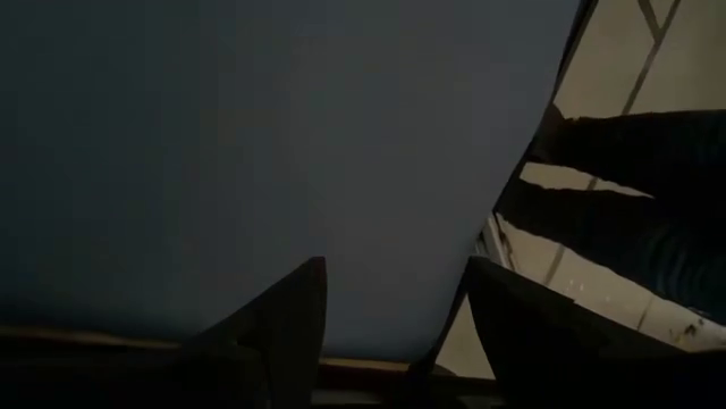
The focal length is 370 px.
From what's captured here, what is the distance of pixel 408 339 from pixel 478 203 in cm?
8.5

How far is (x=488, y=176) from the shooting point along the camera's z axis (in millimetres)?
207

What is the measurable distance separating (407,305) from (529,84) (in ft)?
0.457

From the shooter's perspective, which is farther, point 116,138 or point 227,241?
point 227,241

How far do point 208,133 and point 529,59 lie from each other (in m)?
0.168

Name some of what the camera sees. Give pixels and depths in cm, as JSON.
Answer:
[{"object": "blue table", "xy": [228, 136], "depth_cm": 12.6}]

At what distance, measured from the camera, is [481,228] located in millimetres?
216

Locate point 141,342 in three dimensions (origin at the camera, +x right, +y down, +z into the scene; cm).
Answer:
(-7.9, 4.7, 12.8)

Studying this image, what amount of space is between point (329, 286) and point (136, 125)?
0.101 meters

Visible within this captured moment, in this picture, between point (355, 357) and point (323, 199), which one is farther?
point (355, 357)

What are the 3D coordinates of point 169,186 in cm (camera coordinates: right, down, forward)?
(-6.5, -0.7, 12.1)

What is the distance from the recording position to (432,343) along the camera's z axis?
21.1 cm

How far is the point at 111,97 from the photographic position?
10.6 centimetres

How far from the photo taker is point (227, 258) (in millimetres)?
140

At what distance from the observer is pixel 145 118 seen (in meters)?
0.112

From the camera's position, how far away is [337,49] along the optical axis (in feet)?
0.453

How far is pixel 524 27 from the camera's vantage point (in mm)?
187

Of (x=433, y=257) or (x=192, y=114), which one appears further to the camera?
(x=433, y=257)
